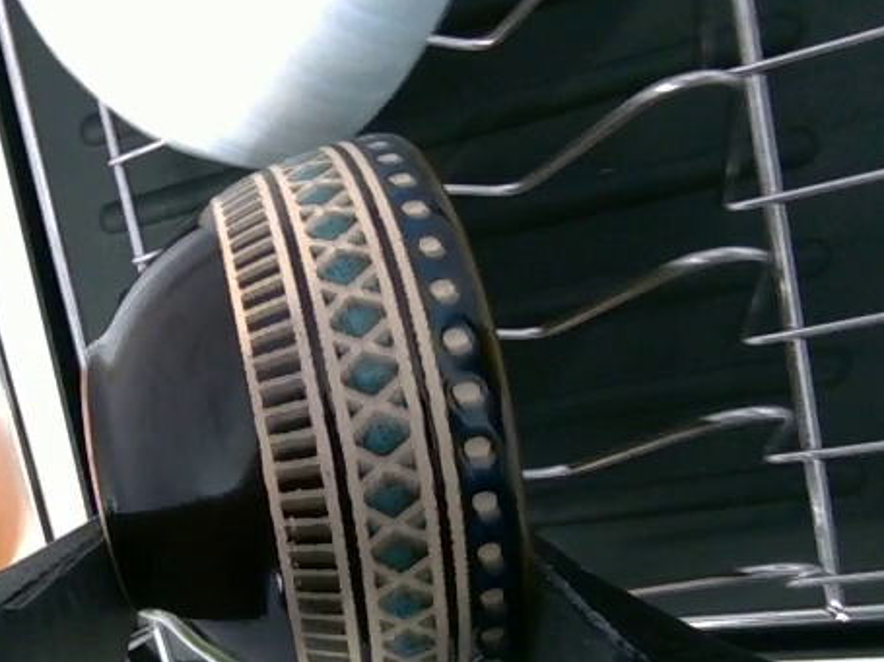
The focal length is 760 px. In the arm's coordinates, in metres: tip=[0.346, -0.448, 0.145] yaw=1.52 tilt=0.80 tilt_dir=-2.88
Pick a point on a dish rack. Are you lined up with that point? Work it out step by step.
Dish rack: at (838, 156)
Spot straight below the gripper: (314, 528)
Error right in the picture: about 0.111 m
Error up in the picture: about 0.087 m
Picture right, in the arm's axes = (cos(yaw), sin(yaw)) = (cos(1.52), sin(1.52)) = (0.051, 0.999)
Picture up, in the arm's axes = (-sin(yaw), cos(yaw)) = (-0.999, 0.051)
Move = error right * picture right + error up * picture up = 0.111 * (0.051, 0.999) + 0.087 * (-0.999, 0.051) = (-0.081, 0.115) m
Target = tip + move = (0.346, -0.448) + (-0.081, 0.115) = (0.265, -0.333) m
Distance to move = sqrt((-0.081)^2 + 0.115^2) = 0.141 m
Lined up (within 0.02 m)? 0.141 >= 0.02, so no
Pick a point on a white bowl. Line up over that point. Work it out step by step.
White bowl: at (245, 65)
Spot straight below the gripper: (314, 528)
Error right in the picture: about -0.011 m
Error up in the picture: about 0.087 m
Picture right, in the arm's axes = (cos(yaw), sin(yaw)) = (cos(1.52), sin(1.52)) = (0.051, 0.999)
Picture up, in the arm's axes = (-sin(yaw), cos(yaw)) = (-0.999, 0.051)
Move = error right * picture right + error up * picture up = -0.011 * (0.051, 0.999) + 0.087 * (-0.999, 0.051) = (-0.087, -0.007) m
Target = tip + move = (0.346, -0.448) + (-0.087, -0.007) = (0.259, -0.455) m
Distance to move = sqrt((-0.087)^2 + (-0.007)^2) = 0.087 m
Already lined up (within 0.02 m)? 0.087 >= 0.02, so no
